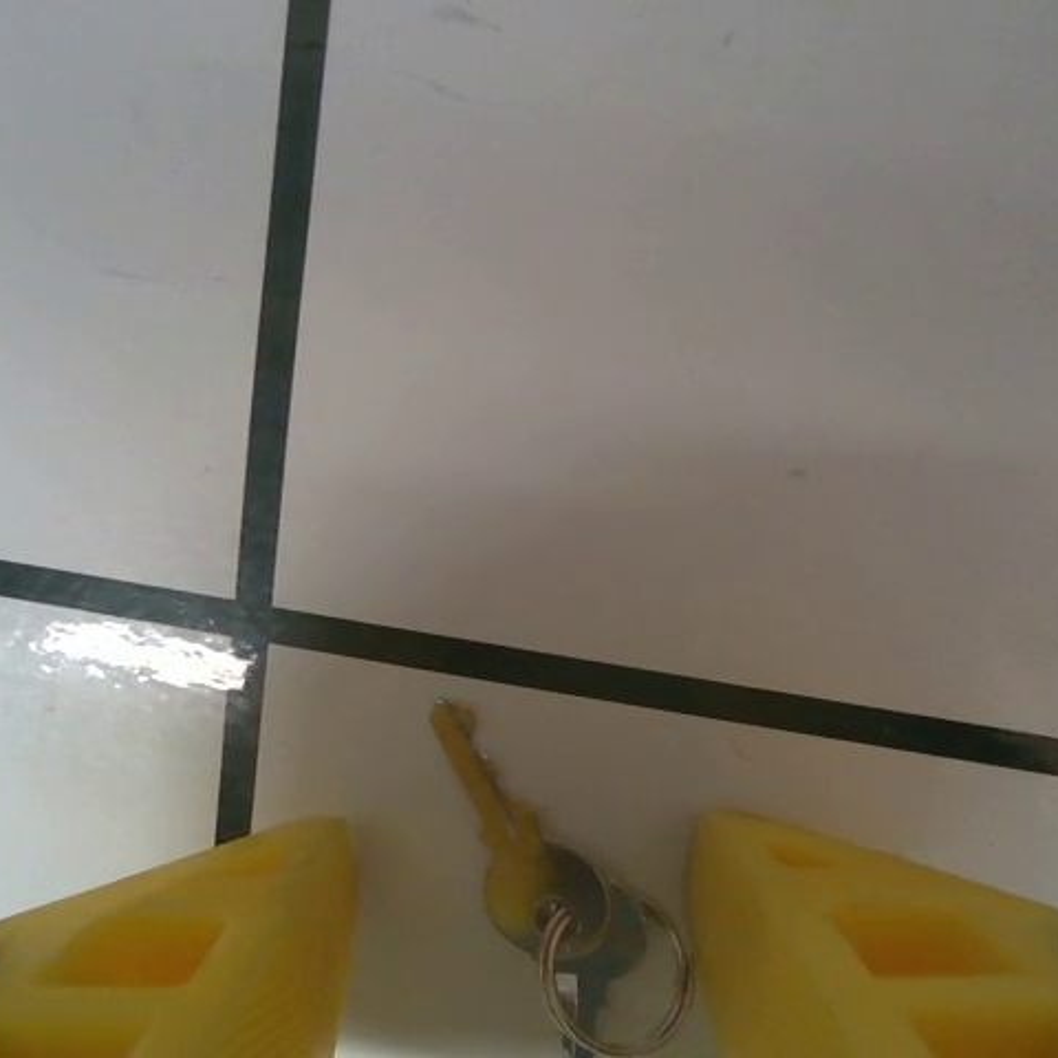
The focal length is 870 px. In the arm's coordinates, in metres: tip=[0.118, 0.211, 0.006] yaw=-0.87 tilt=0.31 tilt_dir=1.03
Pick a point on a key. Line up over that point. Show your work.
Key: pixel (470, 772)
Spot straight below the gripper: (523, 859)
Gap right in the picture ~ -0.006 m
Gap up in the picture ~ 0.010 m
Picture right, in the arm's axes = (cos(yaw), sin(yaw)) = (cos(-0.87), sin(-0.87)) = (0.645, -0.764)
Picture up, in the arm's axes = (-sin(yaw), cos(yaw)) = (0.764, 0.645)
Move = gap right * picture right + gap up * picture up = -0.006 * (0.645, -0.764) + 0.010 * (0.764, 0.645) = (0.004, 0.011) m
Goal = tip + move = (0.118, 0.211) + (0.004, 0.011) = (0.122, 0.222) m
Distance to move = sqrt(0.004**2 + 0.011**2) = 0.012 m
Lined up already (within 0.02 m)? 0.012 < 0.02, so yes
